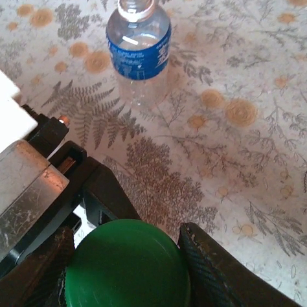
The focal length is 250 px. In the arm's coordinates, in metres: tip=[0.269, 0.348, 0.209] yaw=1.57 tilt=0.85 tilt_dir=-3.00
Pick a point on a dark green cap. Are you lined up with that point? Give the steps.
Dark green cap: at (127, 264)
Where the gripper would land if it went straight down: (126, 238)
Gap right in the picture ≈ 0.002 m
Gap up in the picture ≈ -0.008 m
Picture right, in the arm's axes = (cos(yaw), sin(yaw)) = (cos(1.57), sin(1.57)) = (0.001, 1.000)
Picture up, in the arm's axes = (-sin(yaw), cos(yaw)) = (-1.000, 0.001)
Move = gap right · picture right + gap up · picture up = 0.002 · (0.001, 1.000) + (-0.008) · (-1.000, 0.001) = (0.008, 0.002) m
Target = tip + move = (0.269, 0.348) + (0.008, 0.002) = (0.277, 0.350) m
Length of the move = √(0.008² + 0.002²) = 0.008 m
Lined up (within 0.02 m)? 0.008 < 0.02, so yes
